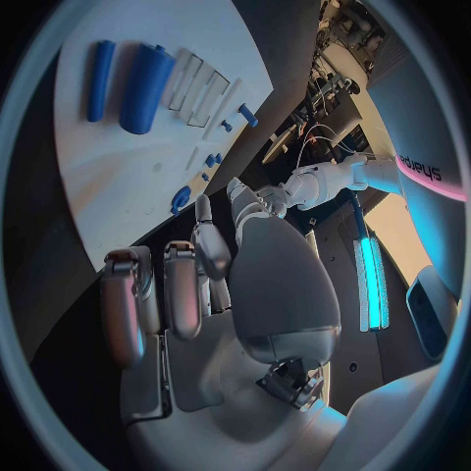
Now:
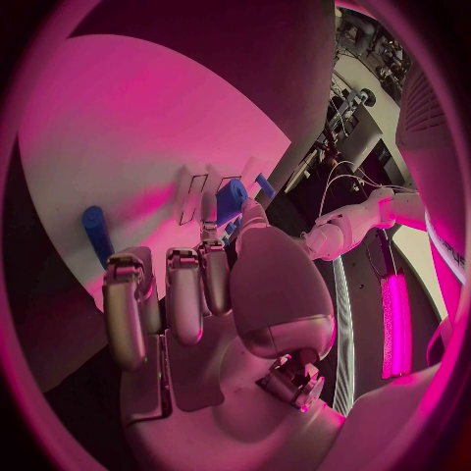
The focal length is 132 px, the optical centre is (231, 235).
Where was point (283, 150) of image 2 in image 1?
[266, 94]
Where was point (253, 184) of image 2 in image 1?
[237, 113]
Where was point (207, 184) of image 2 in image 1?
[201, 73]
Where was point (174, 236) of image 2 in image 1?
[158, 133]
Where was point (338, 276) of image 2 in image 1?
[310, 250]
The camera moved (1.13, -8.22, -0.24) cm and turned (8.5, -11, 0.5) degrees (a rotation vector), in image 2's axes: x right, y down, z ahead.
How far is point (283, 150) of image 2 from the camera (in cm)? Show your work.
Same point in image 1: (266, 94)
Lens distortion: too large to triangulate
Depth by eye ~ 26.2 cm
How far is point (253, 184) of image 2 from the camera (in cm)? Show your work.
Same point in image 1: (237, 113)
Lens distortion: too large to triangulate
Depth by eye ~ 25.1 cm
